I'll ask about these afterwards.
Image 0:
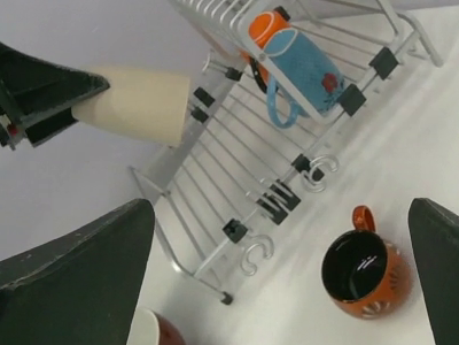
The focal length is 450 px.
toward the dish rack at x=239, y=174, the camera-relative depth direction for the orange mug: farther
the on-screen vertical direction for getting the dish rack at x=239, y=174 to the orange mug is down
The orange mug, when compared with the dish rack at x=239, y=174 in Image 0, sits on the right.
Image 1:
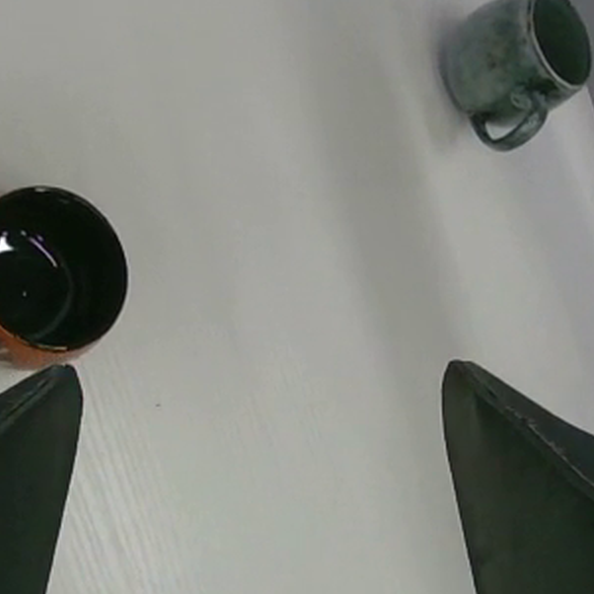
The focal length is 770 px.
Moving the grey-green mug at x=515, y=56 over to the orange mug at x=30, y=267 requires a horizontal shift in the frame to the left.
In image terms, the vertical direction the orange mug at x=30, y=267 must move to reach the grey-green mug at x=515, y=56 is up.
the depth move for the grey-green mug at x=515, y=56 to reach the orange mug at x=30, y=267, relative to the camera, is closer
